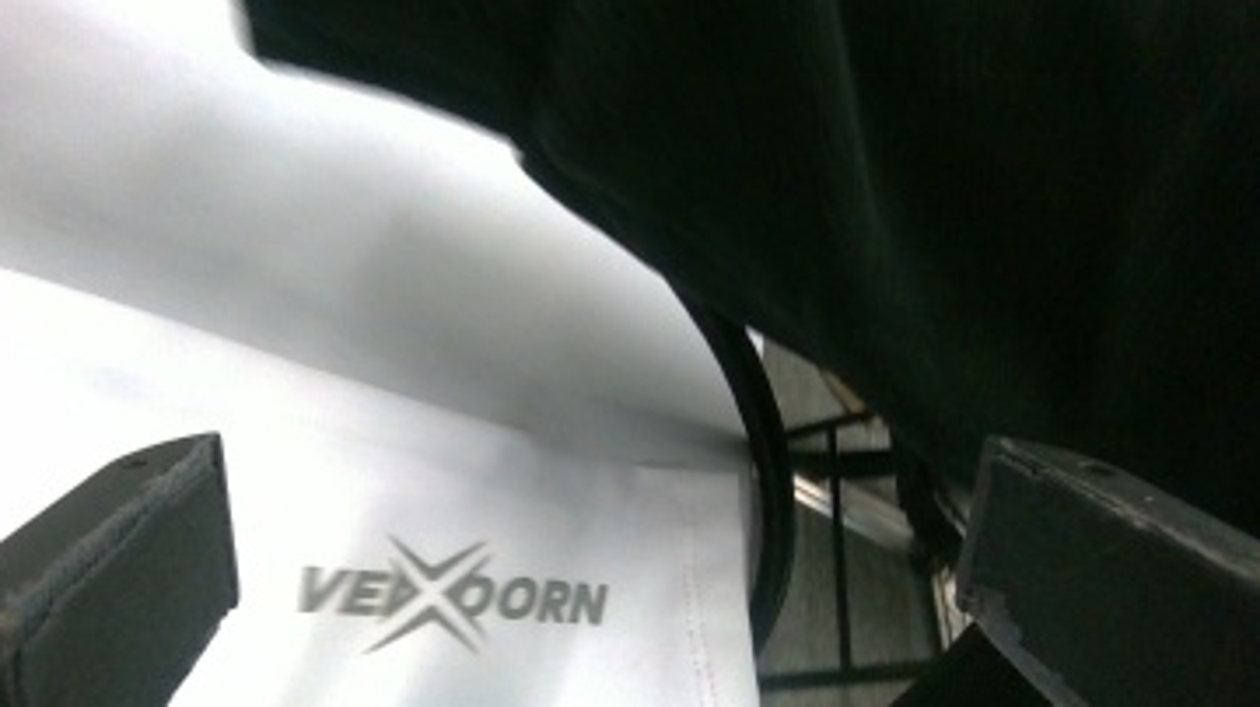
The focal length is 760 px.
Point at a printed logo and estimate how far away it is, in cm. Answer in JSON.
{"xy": [418, 596], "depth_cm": 15.5}
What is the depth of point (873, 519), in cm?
133.6
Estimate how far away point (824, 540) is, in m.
1.232
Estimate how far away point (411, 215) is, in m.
0.227
